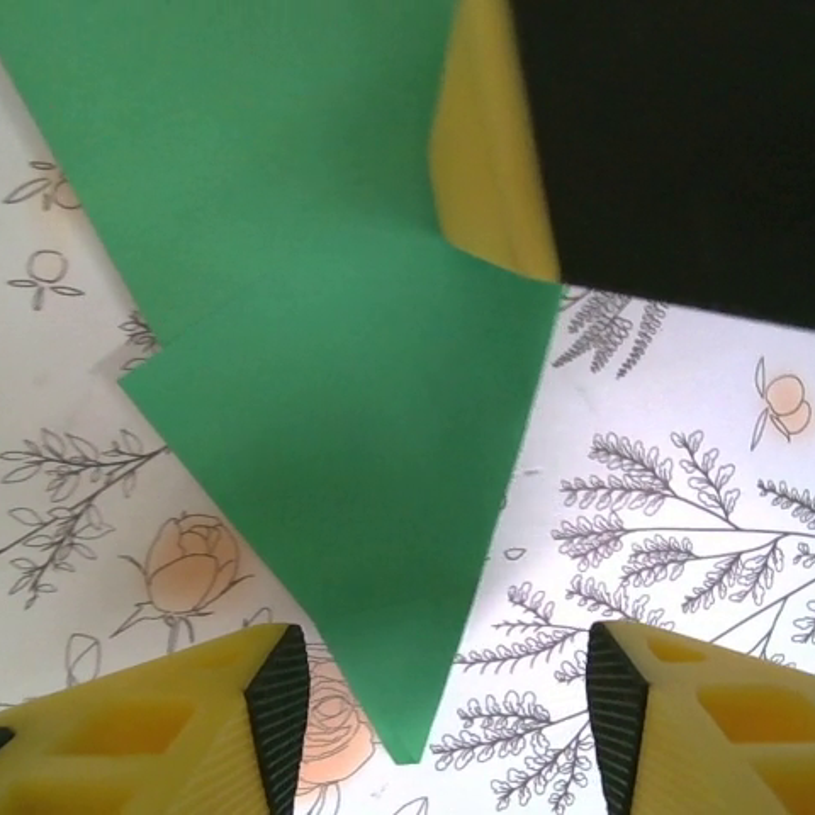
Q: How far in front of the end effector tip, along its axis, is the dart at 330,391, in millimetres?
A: Along the tool axis, the dart at 330,391 sits beyond the tool tip by 43 mm.
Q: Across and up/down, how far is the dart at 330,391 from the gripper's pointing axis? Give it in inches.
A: To line the gripper up with the dart at 330,391 in its own frame, it should move 0.8 in left and 0.8 in up.
